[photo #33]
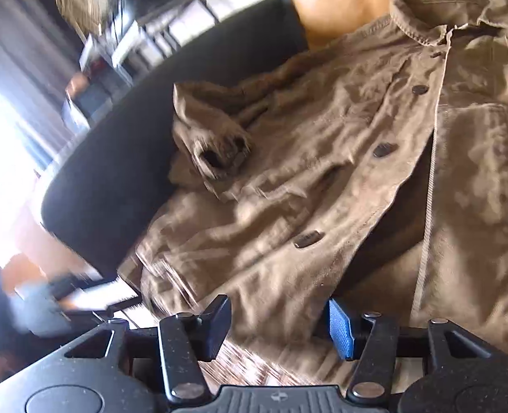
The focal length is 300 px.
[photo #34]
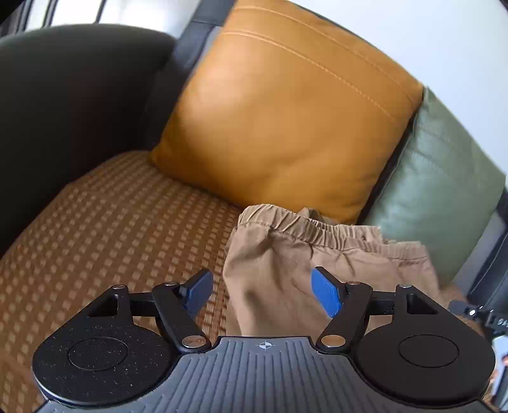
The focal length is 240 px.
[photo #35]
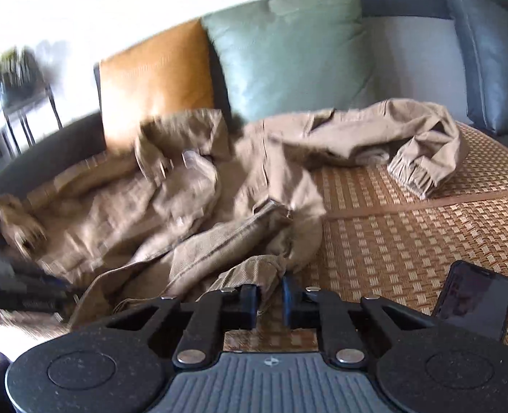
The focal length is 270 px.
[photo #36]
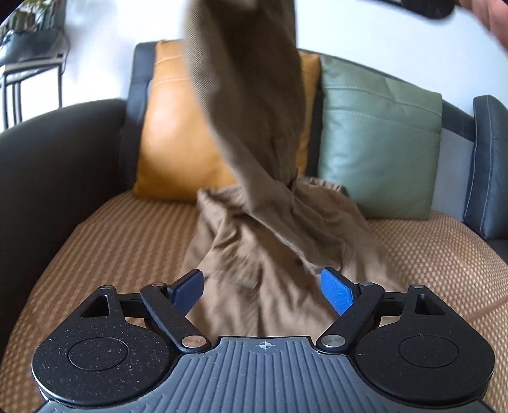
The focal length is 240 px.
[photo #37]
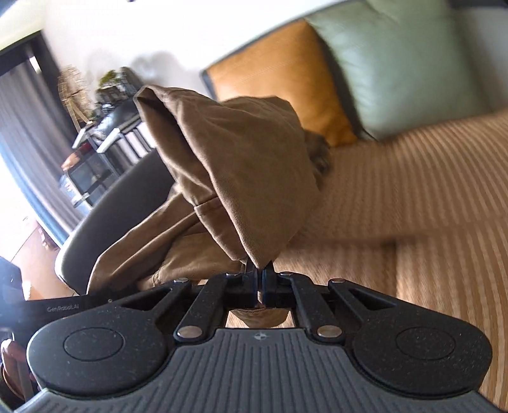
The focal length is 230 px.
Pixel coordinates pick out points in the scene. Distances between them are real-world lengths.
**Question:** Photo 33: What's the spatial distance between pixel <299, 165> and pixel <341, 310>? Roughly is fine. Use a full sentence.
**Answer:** The estimated distance from pixel <341, 310> to pixel <299, 165> is 20 cm.

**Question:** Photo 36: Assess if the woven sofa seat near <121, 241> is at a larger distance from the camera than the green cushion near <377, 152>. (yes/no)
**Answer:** No

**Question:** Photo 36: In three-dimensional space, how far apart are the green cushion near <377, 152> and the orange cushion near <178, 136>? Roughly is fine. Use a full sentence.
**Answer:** A string stretched from the green cushion near <377, 152> to the orange cushion near <178, 136> would measure 46 cm.

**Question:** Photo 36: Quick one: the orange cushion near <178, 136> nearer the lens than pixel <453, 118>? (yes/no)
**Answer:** Yes

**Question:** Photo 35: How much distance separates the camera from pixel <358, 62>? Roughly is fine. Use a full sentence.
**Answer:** Relative to the camera, pixel <358, 62> sits at a depth of 54 cm.

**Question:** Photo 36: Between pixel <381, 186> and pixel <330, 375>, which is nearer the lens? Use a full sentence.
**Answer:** From the camera's viewpoint, the closer of pixel <330, 375> and pixel <381, 186> is pixel <330, 375>.

